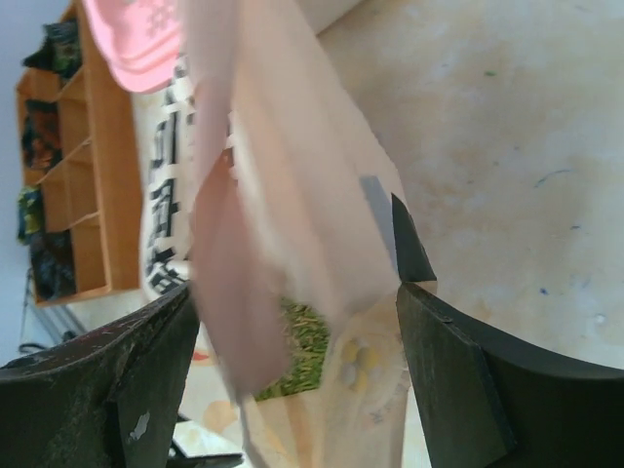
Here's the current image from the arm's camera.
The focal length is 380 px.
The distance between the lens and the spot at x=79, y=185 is 471 mm.
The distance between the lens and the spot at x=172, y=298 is 120 mm.
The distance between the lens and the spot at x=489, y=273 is 211 mm.
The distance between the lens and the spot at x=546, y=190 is 193 mm.
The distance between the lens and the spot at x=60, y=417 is 62 mm.
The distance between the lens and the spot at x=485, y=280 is 212 mm.
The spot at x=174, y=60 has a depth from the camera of 250 mm.
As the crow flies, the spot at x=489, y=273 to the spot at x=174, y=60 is 237 mm.
